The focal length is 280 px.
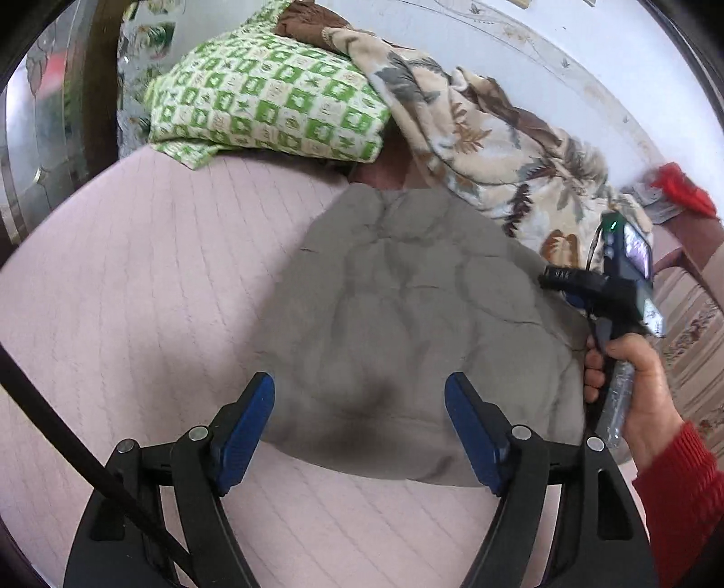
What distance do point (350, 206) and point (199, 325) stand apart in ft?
0.665

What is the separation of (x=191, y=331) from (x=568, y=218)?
2.340 ft

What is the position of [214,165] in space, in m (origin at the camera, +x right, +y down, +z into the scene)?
(-0.273, -0.256, 0.422)

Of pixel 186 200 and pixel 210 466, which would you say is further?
pixel 186 200

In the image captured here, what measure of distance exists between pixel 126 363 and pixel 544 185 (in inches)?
29.08

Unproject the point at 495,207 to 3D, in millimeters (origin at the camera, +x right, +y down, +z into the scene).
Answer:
(262, -183, 473)

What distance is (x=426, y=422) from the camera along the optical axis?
160 mm

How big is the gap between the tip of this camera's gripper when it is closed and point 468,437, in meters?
0.062

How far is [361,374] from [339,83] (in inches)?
16.53

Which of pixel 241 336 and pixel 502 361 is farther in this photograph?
pixel 241 336

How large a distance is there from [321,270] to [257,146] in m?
0.362

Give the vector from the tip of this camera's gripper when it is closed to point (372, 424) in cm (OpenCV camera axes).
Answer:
(0.7, 4.1, 3.0)

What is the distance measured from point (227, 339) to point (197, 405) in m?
0.071

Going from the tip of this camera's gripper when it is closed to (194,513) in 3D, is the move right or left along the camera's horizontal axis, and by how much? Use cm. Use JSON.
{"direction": "left", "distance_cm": 3.7}

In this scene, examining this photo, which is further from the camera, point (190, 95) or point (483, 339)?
point (190, 95)

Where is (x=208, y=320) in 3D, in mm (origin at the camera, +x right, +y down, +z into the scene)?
(-152, 18, 248)

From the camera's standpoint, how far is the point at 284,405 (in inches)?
6.40

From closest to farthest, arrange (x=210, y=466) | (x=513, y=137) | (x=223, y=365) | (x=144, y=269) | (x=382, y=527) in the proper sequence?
(x=210, y=466) → (x=382, y=527) → (x=223, y=365) → (x=144, y=269) → (x=513, y=137)

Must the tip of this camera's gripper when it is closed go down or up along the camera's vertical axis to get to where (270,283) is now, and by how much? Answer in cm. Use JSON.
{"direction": "up", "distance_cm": 5.6}

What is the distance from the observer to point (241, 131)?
0.385 metres

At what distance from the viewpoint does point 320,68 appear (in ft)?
1.085

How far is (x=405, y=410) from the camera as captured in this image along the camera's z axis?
16.4 centimetres

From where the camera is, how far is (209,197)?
369mm

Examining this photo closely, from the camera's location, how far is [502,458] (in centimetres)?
6.2

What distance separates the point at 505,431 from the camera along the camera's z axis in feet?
0.229

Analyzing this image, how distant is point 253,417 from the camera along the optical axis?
87 mm

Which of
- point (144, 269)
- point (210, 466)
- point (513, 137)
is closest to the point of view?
point (210, 466)
